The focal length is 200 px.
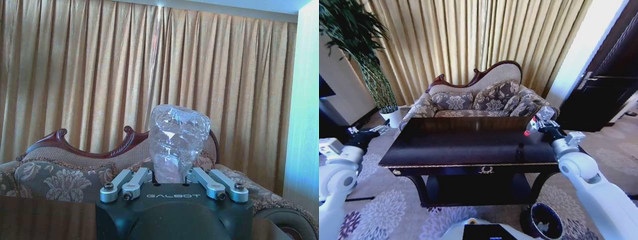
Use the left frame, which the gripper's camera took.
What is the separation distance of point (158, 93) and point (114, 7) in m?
1.096

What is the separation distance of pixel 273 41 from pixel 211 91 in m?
0.978

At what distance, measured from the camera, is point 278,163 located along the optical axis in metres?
2.244

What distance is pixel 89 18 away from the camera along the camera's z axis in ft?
7.204

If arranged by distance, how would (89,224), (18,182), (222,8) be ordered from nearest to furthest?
(89,224), (18,182), (222,8)

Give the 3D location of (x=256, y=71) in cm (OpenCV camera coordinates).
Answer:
(117.0, -58.6, 229.1)

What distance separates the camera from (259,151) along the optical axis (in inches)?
90.32

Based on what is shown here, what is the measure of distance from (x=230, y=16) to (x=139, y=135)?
179.2 cm

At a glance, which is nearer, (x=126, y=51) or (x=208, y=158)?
(x=208, y=158)

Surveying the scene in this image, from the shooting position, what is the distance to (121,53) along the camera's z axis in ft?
7.242

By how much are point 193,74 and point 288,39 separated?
3.978 ft

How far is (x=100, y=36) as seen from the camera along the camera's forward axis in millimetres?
2198

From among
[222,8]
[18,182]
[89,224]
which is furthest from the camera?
[222,8]

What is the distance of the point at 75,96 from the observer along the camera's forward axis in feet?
7.174

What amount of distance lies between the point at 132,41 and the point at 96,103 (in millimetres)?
811

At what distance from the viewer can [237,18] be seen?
229.2cm

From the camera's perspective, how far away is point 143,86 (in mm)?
2209

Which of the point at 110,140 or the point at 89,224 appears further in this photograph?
the point at 110,140

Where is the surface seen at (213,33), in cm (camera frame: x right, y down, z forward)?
(66.0, -103.5, 228.2)

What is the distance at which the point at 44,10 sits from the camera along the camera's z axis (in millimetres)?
2165

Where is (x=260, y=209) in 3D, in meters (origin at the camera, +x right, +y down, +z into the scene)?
(0.448, 0.382, 0.841)

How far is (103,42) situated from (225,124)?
5.551 ft

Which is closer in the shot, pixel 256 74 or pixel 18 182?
pixel 18 182
